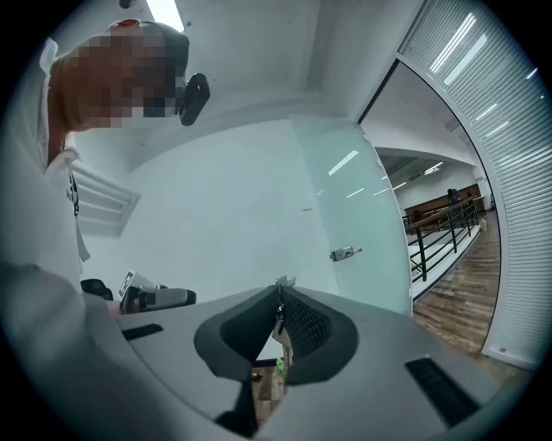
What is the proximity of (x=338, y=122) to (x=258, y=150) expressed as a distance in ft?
3.048

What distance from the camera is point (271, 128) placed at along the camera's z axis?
49.21 inches

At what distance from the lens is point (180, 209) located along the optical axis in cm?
105.8

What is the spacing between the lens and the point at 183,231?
1.021 m

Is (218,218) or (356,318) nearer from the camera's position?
(356,318)

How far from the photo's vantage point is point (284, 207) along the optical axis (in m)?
1.078

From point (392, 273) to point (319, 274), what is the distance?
2.274 feet

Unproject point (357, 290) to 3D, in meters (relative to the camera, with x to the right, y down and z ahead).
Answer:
(0.610, 0.529, 0.815)

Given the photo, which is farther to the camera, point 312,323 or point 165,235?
point 165,235

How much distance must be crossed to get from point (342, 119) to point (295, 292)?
1772 mm

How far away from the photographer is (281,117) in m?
1.293

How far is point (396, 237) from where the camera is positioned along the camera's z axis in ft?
3.084

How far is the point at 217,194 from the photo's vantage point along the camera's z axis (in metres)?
1.088

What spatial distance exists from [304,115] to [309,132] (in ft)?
0.860

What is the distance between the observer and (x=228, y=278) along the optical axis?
0.960 m

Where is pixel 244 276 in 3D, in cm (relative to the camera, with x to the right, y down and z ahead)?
(-25.2, 44.2, 96.4)

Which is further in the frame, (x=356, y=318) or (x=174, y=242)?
(x=174, y=242)

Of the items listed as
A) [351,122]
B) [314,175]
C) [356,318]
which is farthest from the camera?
[351,122]

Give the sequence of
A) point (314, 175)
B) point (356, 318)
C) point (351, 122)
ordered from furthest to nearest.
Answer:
point (351, 122) > point (314, 175) > point (356, 318)

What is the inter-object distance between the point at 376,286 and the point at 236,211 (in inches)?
52.04

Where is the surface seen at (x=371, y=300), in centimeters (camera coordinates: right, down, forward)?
(76.5, 65.1, 80.9)

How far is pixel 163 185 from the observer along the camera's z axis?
1.101 m

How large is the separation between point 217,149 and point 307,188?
0.989 m
